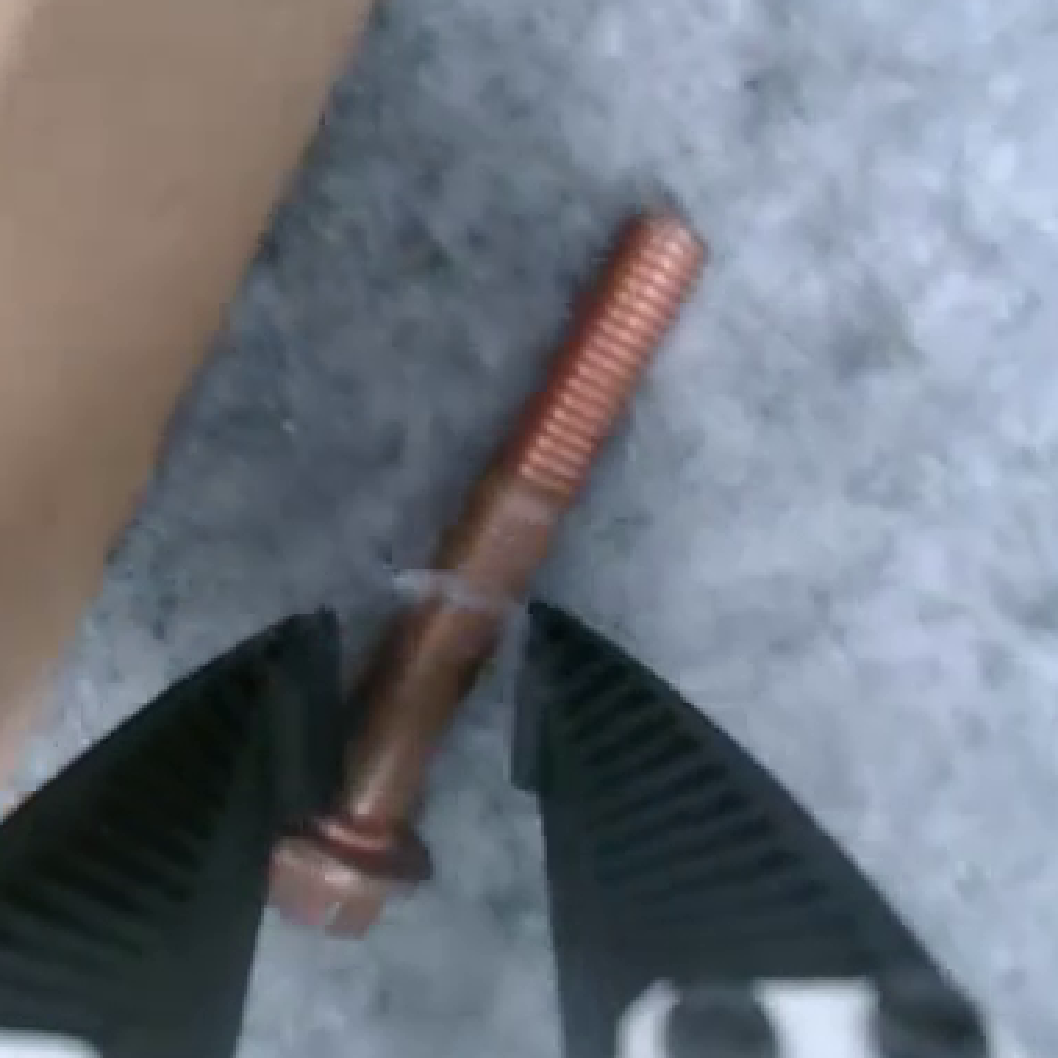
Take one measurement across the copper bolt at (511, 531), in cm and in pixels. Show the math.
Actual size ≈ 7.5 cm
Edge pixels: (321, 924), (668, 210)
Apparent size = √((668 − 321)² + (924 − 210)²) = 794 px
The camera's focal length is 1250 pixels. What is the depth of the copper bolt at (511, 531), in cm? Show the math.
Distance = focal length × actual size ÷ apparent size = 1250 × 7.5 ÷ 794 = 11.8 cm
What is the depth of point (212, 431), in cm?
13.1
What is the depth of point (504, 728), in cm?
12.9
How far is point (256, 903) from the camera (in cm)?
11.1
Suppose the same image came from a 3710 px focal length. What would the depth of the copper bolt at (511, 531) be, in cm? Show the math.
Distance = focal length × actual size ÷ apparent size = 3710 × 7.5 ÷ 794 = 35.0 cm
